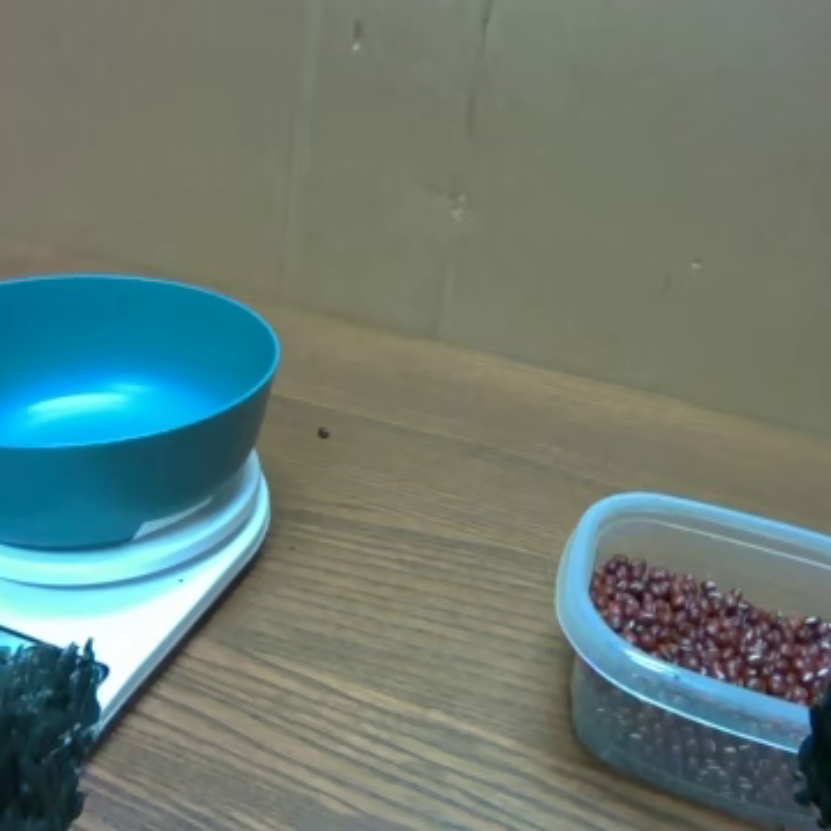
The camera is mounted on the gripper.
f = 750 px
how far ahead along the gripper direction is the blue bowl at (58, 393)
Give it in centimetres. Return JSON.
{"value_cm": 28.2}
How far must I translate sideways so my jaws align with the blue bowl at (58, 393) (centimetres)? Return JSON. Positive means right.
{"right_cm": -21.2}
